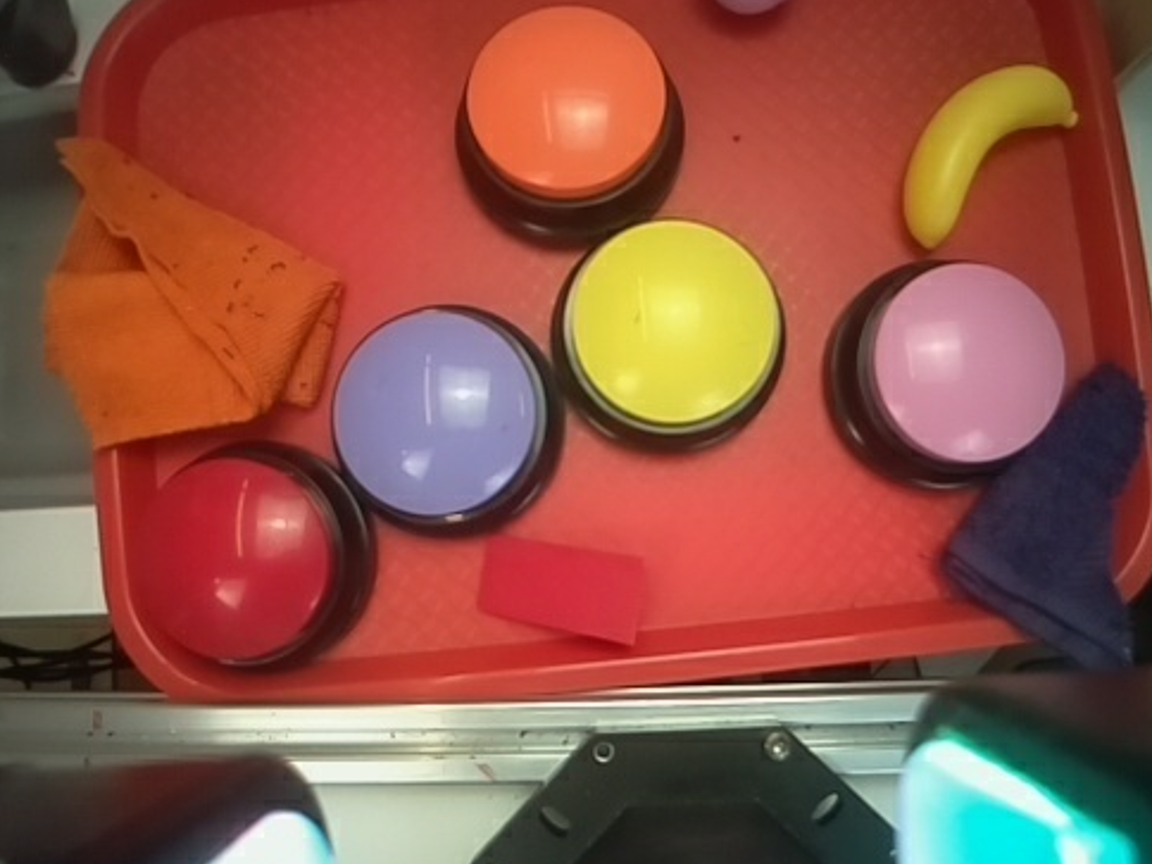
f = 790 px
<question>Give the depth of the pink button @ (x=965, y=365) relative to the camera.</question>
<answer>Approx. 0.269 meters.</answer>
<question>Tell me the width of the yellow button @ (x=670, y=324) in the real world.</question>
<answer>Approx. 0.079 meters.</answer>
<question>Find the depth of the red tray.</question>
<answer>Approx. 0.301 meters.</answer>
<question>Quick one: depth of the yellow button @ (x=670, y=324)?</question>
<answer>Approx. 0.270 meters.</answer>
